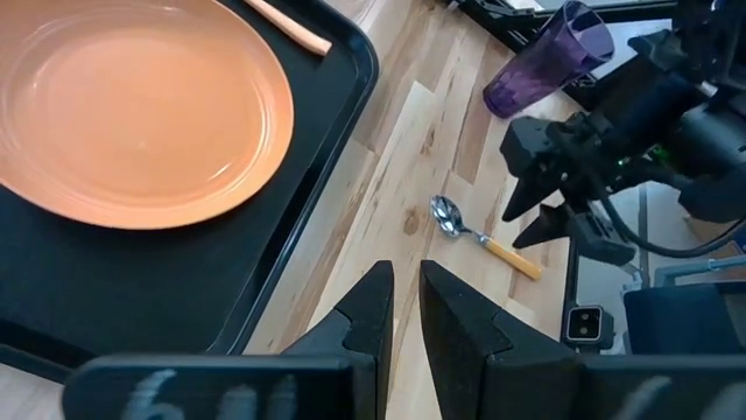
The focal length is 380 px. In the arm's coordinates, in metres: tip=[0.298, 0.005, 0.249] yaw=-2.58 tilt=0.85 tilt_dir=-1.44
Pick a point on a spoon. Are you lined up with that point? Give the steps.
Spoon: at (444, 209)
Spot straight below the gripper: (259, 343)
Error right in the image ≈ 0.201 m
Error up in the image ≈ 0.161 m
Image right, in the arm's axes = (cos(yaw), sin(yaw)) = (cos(-2.58), sin(-2.58)) = (-0.846, -0.533)
Image up, in the arm's axes = (-sin(yaw), cos(yaw)) = (0.533, -0.846)
Move = error right * image right + error up * image up = 0.201 * (-0.846, -0.533) + 0.161 * (0.533, -0.846) = (-0.084, -0.243) m
New position = tip + move = (0.298, 0.005) + (-0.084, -0.243) = (0.214, -0.238) m
Distance to move = sqrt((-0.084)^2 + (-0.243)^2) = 0.257 m
Lined up (within 0.02 m)? 0.257 >= 0.02, so no
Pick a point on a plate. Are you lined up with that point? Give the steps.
Plate: at (146, 105)
Spot straight below the gripper: (259, 343)
Error right in the image ≈ -0.127 m
Error up in the image ≈ 0.202 m
Image right, in the arm's axes = (cos(yaw), sin(yaw)) = (cos(-2.58), sin(-2.58)) = (-0.846, -0.533)
Image up, in the arm's axes = (-sin(yaw), cos(yaw)) = (0.533, -0.846)
Move = error right * image right + error up * image up = -0.127 * (-0.846, -0.533) + 0.202 * (0.533, -0.846) = (0.215, -0.103) m
New position = tip + move = (0.298, 0.005) + (0.215, -0.103) = (0.513, -0.098) m
Distance to move = sqrt(0.215^2 + (-0.103)^2) = 0.238 m
Lined up (within 0.02 m)? 0.238 >= 0.02, so no
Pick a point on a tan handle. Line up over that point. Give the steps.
Tan handle: at (525, 266)
Spot straight below the gripper: (259, 343)
Error right in the image ≈ 0.327 m
Error up in the image ≈ 0.105 m
Image right, in the arm's axes = (cos(yaw), sin(yaw)) = (cos(-2.58), sin(-2.58)) = (-0.846, -0.533)
Image up, in the arm's axes = (-sin(yaw), cos(yaw)) = (0.533, -0.846)
Move = error right * image right + error up * image up = 0.327 * (-0.846, -0.533) + 0.105 * (0.533, -0.846) = (-0.221, -0.263) m
New position = tip + move = (0.298, 0.005) + (-0.221, -0.263) = (0.077, -0.258) m
Distance to move = sqrt((-0.221)^2 + (-0.263)^2) = 0.344 m
Lined up before moving (within 0.02 m)? 0.344 >= 0.02, so no
